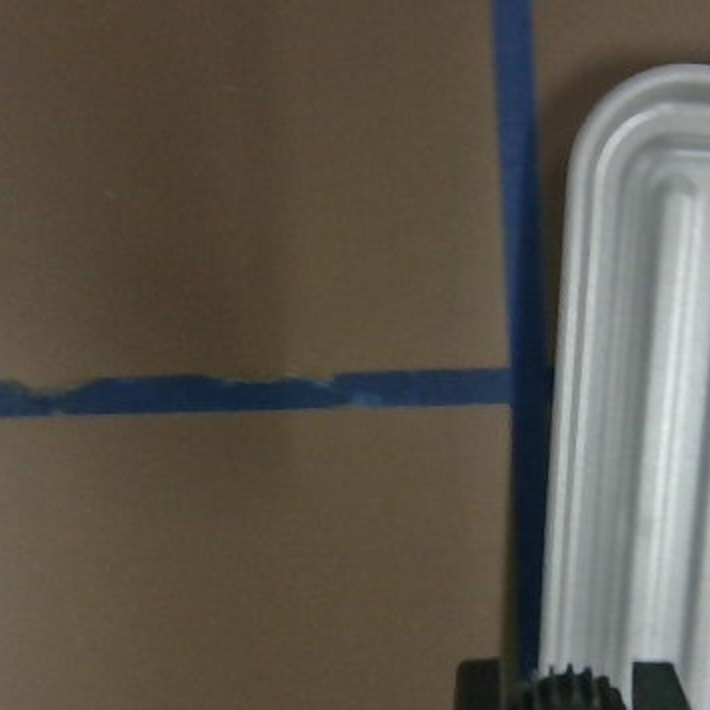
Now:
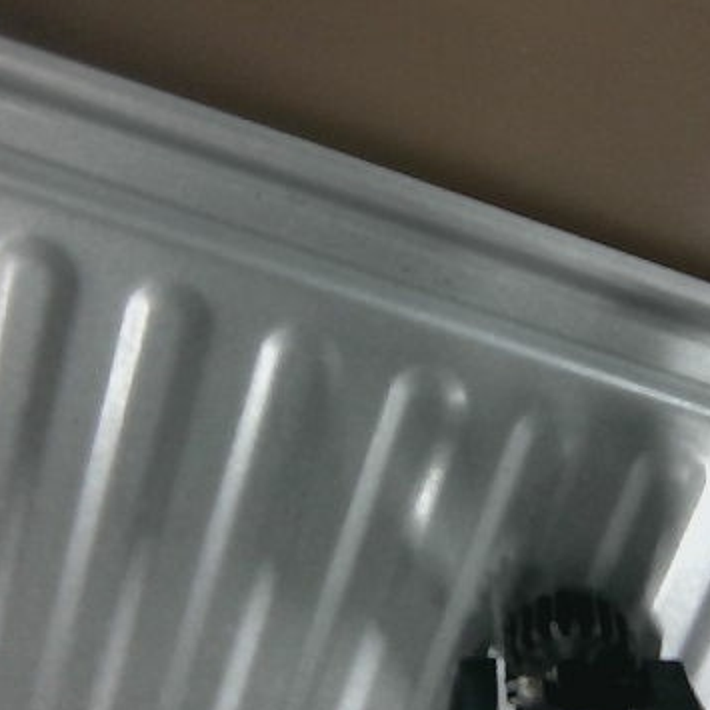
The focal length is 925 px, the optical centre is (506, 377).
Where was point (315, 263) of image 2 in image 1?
out of view
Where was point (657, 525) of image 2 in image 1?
out of view
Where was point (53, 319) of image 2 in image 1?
out of view
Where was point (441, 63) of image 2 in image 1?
out of view
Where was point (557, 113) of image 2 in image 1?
out of view
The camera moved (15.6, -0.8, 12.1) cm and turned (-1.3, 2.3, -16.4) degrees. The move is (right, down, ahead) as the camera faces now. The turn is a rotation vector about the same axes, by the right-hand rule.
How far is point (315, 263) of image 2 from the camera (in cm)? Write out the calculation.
In image 1: out of view, so can't triangulate
Depth: about 13.6 cm
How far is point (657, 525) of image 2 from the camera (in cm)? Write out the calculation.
In image 1: out of view, so can't triangulate
Depth: about 14.8 cm
